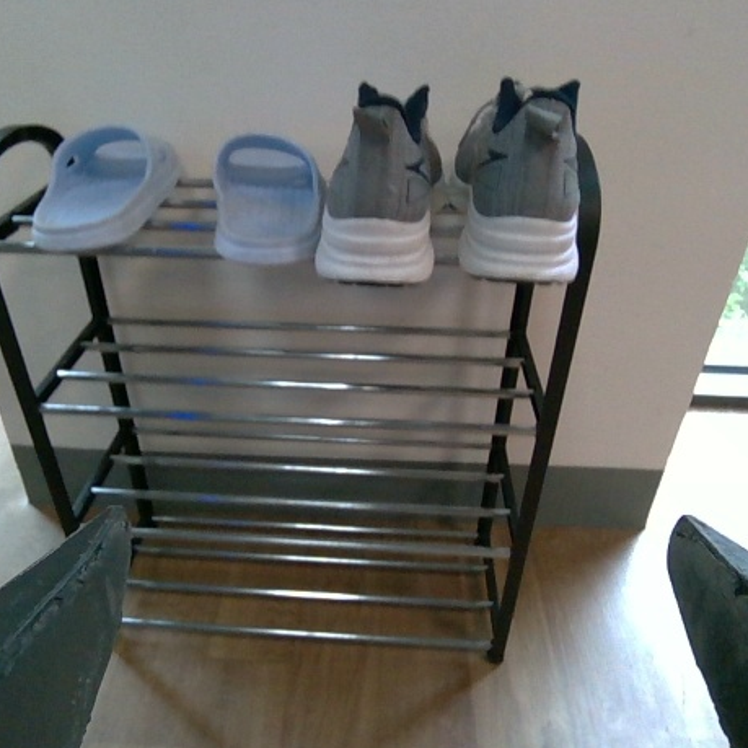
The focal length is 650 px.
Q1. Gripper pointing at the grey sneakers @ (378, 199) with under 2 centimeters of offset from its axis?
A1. No

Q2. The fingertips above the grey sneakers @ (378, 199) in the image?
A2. No

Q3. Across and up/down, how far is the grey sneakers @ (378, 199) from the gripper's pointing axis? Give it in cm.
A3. Right: 1.3 centimeters, down: 4.9 centimeters

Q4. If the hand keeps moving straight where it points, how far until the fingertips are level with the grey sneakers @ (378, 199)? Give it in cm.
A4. Approximately 40.0 centimeters

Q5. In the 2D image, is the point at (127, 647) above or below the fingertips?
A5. Below

